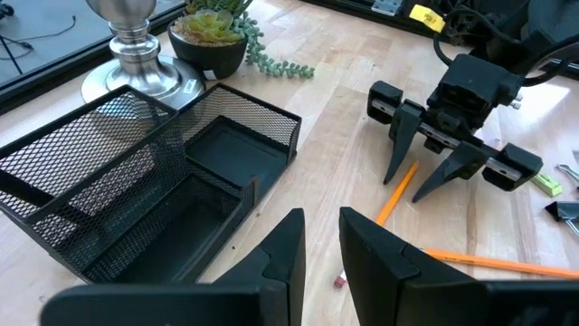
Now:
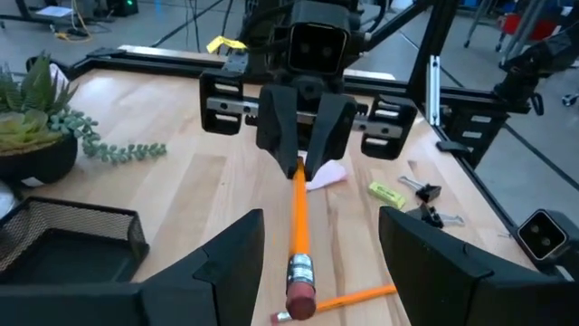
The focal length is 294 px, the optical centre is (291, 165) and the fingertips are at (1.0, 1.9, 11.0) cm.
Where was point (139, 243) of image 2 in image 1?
[293, 148]
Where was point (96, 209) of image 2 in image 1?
[266, 107]
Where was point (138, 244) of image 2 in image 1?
[293, 149]
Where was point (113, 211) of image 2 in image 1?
[281, 113]
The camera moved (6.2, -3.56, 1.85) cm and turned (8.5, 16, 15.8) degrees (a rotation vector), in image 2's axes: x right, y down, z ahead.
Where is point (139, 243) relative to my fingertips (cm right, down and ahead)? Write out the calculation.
Match in image 1: (293, 148)
Lens distortion: small
With the camera's turn undone = (293, 148) rotated by (-8.5, -16, -15.8) degrees = (211, 203)
Disparity in x = 211 − 139 = 72 px
Pixels from centre = 211 − 291 = -80 px
Depth = (focal length × move right − pixels from centre × move ahead) / disparity = (294 × 6.2 − (-80) × 1.85) / 72 = (1822.8 − (-148)) / 72 = 1970.8 / 72 = 27.4 cm
Right of the camera = (x − centre x) × depth / focal length = (139 − 291) × 27.4 / 294 = -14.2 cm
Down from the camera = (y − centre y) × depth / focal length = (243 − 165) × 27.4 / 294 = 7.3 cm
From the fingertips = (right, down, depth) − fingertips = (-14.2, 7.3, 27.4) − (1.0, 1.9, 11.0) = (-15.2, 5.4, 16.4) cm
Between the fingers? no
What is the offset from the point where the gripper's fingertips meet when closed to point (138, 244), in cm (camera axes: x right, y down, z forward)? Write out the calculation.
Match in image 1: (293, 149)
Lens distortion: small
With the camera's turn undone = (293, 149) rotated by (-8.5, -16, -15.8) degrees = (211, 204)
Disparity in x = 211 − 138 = 73 px
Pixels from centre = 211 − 291 = -80 px
Depth = (focal length × move right − pixels from centre × move ahead) / disparity = (294 × 6.2 − (-80) × 1.85) / 73 = (1822.8 − (-148)) / 73 = 1970.8 / 73 = 27.0 cm
Right of the camera ≈ -14.2 cm
Down from the camera ≈ 7.3 cm
From the fingertips = (right, down, depth) − fingertips = (-14.2, 7.3, 27.0) − (1.0, 1.9, 11.0) = (-15.2, 5.4, 16.0) cm
Between the fingers? no
